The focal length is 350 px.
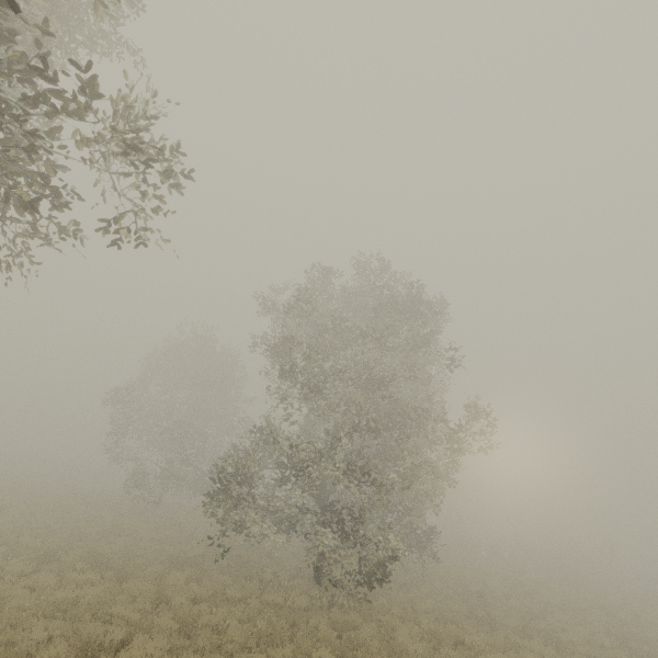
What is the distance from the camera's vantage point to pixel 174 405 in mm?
33490

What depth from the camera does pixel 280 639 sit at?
9712mm

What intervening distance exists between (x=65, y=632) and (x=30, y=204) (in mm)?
9328

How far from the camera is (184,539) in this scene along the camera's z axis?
2039 centimetres

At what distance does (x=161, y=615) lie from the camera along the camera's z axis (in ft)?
32.8

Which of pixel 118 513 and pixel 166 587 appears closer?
pixel 166 587

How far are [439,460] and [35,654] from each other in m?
18.8

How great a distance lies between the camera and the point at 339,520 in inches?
554

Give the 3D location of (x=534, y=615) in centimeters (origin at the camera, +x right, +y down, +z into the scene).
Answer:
(1035, 1447, 1761)

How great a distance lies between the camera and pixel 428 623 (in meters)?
12.5

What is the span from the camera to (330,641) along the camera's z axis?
1005 centimetres

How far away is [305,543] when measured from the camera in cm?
2421

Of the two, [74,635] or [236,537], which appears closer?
[74,635]

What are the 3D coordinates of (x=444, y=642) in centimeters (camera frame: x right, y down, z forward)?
(371, 1007, 1117)

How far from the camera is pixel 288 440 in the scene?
13.7m

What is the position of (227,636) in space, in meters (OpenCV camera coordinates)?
(-2.84, 8.62, 9.66)

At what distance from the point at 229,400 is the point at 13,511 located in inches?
745

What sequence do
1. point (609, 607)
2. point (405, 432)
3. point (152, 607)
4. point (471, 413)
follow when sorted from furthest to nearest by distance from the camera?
point (609, 607) → point (471, 413) → point (405, 432) → point (152, 607)

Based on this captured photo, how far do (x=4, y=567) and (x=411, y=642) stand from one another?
13.2 m

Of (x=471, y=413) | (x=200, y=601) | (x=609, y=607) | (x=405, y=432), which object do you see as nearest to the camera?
(x=200, y=601)

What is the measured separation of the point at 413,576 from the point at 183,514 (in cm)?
1889

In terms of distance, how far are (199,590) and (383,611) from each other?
22.9 ft

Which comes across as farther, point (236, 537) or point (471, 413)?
point (236, 537)
